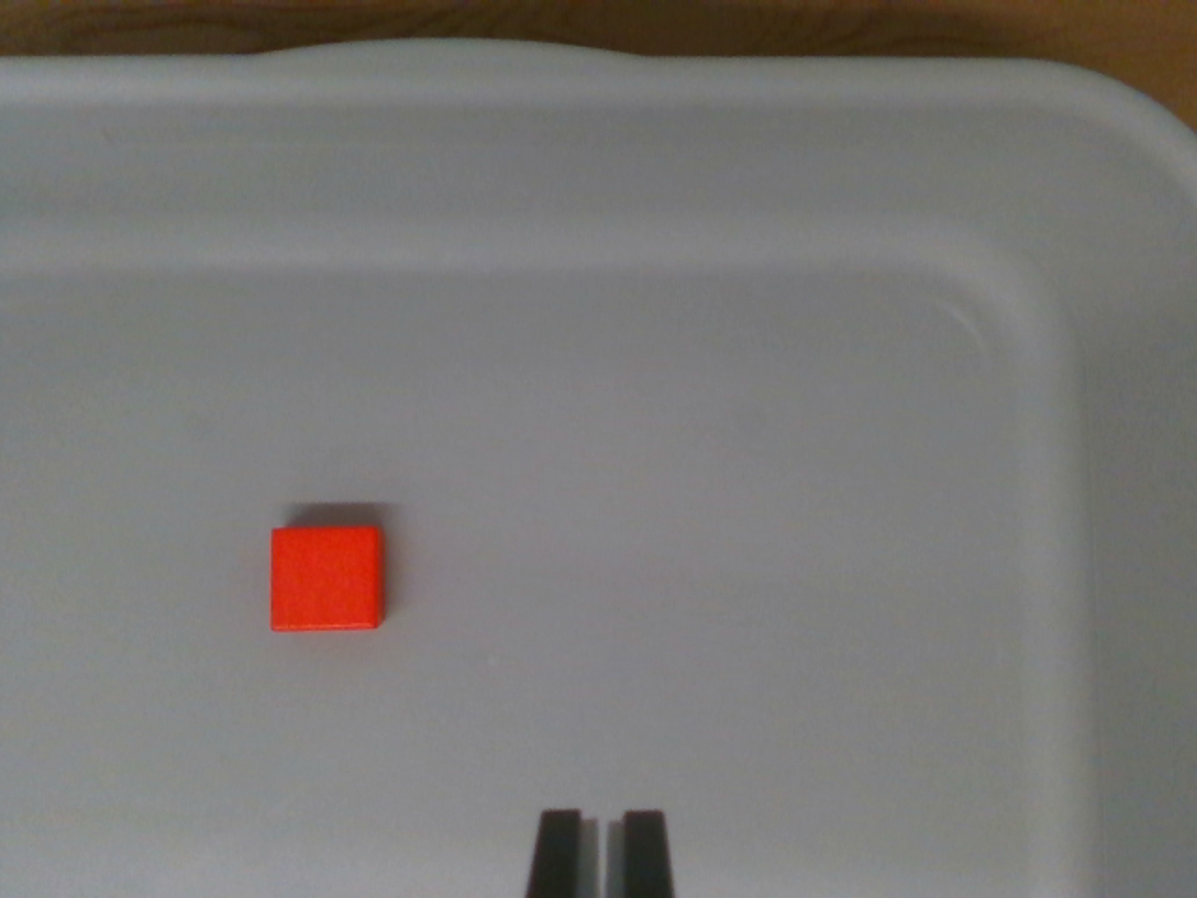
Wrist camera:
Query: Estimate how far from the lens the big pale grey plastic tray is. [mm] No need to be exact.
Result: 520
Query: I need the actual distance from the small square red block at pixel (326, 569) to the big pale grey plastic tray at pixel (754, 393), not the on-screen one. [mm] No need to be exact.
Result: 205
Query: Could you tell me the width of the small square red block in mm? No need to be exact.
Result: 46
